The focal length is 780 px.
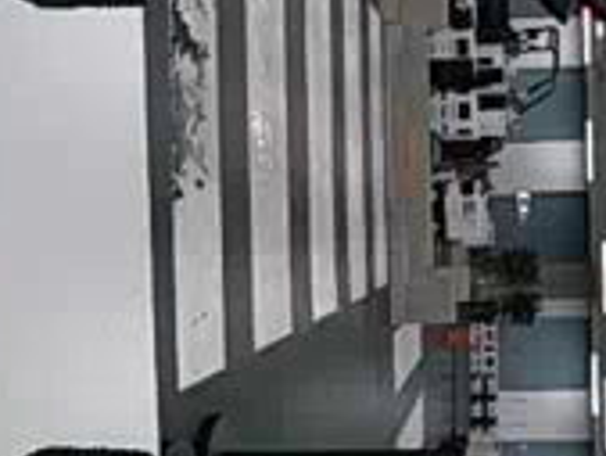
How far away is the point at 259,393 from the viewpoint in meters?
3.40

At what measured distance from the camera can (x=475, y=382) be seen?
1167.2 centimetres

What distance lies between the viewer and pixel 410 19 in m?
6.86

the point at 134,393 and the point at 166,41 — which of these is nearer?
the point at 134,393

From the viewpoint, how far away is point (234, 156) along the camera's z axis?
3162 mm

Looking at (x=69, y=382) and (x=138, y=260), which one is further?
(x=138, y=260)

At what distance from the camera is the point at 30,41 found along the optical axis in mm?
584

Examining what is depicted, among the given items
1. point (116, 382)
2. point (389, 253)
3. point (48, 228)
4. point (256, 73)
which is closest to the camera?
point (48, 228)

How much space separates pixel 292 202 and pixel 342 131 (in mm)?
1261

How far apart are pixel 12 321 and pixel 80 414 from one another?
0.11 meters

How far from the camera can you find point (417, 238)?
7.39m

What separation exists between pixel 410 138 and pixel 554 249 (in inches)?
193.53

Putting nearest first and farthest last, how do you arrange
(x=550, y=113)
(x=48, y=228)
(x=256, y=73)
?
(x=48, y=228)
(x=256, y=73)
(x=550, y=113)

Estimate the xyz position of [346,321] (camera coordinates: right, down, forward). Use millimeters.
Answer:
(294, 596, 5023)

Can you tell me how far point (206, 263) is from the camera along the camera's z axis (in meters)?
2.85

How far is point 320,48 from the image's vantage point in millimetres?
4523

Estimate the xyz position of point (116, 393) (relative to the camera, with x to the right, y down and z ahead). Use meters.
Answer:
(-0.151, 0.138, 0.686)

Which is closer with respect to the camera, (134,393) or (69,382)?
(69,382)

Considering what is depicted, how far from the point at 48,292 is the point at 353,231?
4.75 m

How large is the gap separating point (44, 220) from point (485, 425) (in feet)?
38.51

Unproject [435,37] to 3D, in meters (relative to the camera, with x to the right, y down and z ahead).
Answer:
(1.595, -2.269, 9.144)

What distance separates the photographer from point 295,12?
403.8 centimetres

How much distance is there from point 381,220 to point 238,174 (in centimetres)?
333.4
